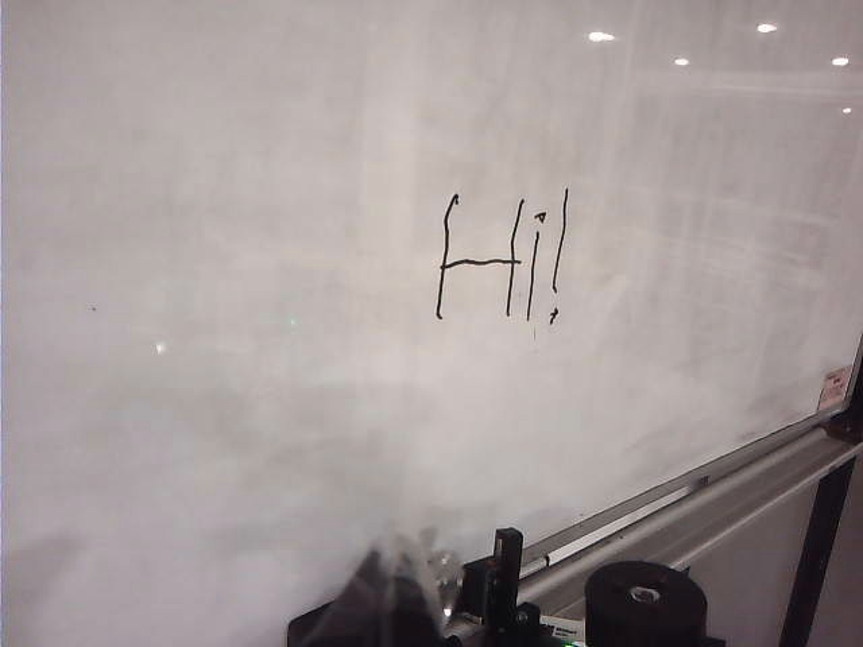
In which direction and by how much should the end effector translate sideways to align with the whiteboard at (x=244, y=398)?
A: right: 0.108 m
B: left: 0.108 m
B
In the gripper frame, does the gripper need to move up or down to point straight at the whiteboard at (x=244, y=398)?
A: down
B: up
A
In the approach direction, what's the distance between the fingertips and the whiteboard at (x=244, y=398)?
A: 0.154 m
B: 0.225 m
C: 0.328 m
B
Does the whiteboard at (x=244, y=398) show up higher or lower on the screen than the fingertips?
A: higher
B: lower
A
